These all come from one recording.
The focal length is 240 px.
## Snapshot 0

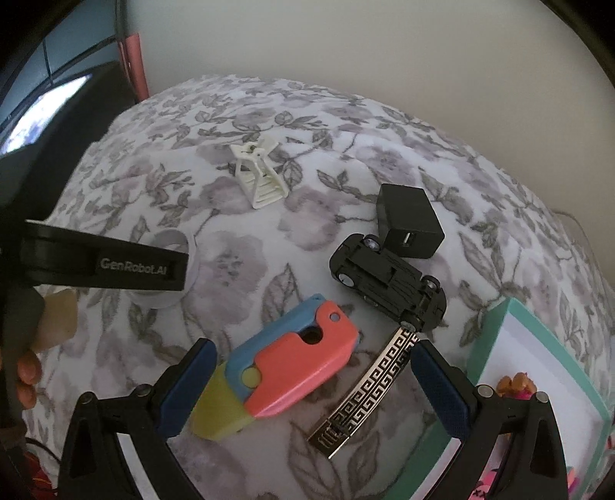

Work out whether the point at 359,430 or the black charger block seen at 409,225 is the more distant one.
The black charger block seen at 409,225.
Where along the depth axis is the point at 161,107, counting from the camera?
About 36.2 cm.
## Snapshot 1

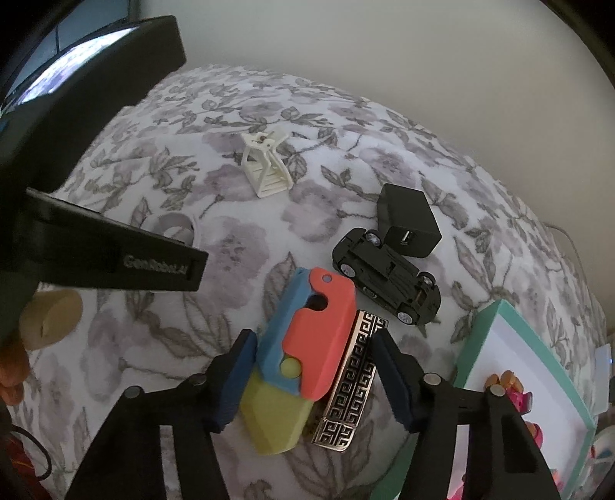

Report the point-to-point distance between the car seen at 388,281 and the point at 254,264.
About 8.8 cm.
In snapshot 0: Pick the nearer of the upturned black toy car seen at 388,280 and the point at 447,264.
The upturned black toy car seen at 388,280.
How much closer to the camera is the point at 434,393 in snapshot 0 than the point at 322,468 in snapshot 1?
2.0 cm.
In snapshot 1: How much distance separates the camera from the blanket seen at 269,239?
About 16.9 cm.
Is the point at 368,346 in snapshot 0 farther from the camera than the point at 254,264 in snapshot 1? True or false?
False.
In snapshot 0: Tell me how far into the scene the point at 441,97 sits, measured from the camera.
About 27.4 cm.
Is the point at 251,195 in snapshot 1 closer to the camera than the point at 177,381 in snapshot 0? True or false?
False.
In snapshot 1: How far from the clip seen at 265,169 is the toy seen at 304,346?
About 13.3 cm.
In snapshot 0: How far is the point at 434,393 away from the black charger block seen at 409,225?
About 10.6 cm.
